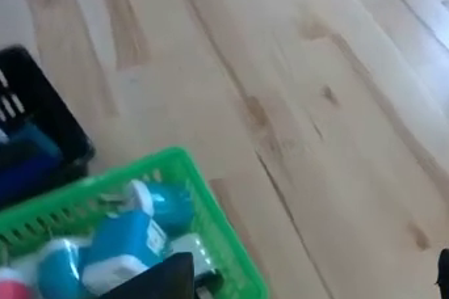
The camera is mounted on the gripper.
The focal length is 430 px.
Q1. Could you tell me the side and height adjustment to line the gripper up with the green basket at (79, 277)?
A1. left: 0.119m / down: 0.060m

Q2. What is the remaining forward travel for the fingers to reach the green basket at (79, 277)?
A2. 0.098m

